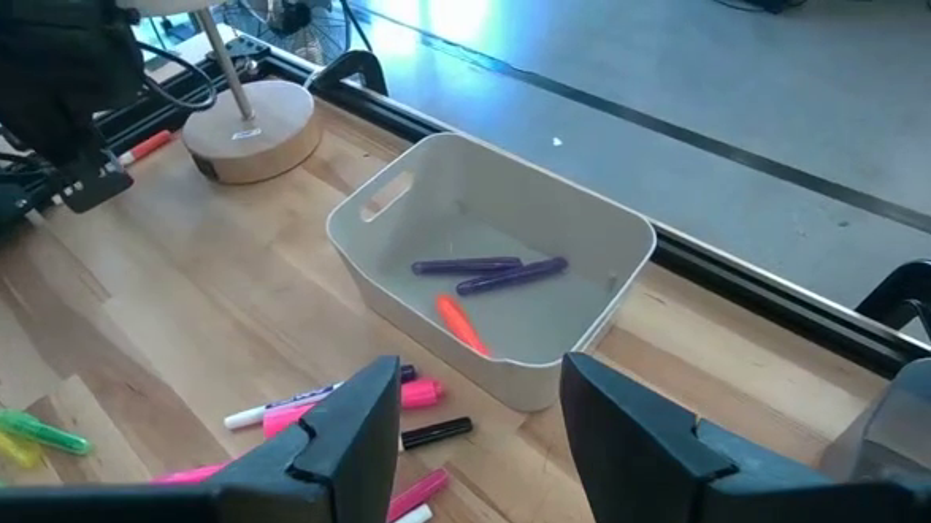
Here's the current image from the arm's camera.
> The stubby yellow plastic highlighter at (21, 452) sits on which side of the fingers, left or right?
left
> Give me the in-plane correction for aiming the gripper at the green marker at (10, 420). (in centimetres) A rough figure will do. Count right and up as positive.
[-32, -17]
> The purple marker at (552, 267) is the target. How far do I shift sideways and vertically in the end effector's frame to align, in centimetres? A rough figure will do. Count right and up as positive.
[8, -7]
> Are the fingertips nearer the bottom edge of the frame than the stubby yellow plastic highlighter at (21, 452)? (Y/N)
N
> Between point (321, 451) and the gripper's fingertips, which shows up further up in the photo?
the gripper's fingertips
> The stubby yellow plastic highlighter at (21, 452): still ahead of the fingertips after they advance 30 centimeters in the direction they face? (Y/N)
N
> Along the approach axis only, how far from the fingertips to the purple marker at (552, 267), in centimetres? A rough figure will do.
29
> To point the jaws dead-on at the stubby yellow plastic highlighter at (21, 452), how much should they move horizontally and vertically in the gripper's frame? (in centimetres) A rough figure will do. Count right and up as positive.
[-30, -18]
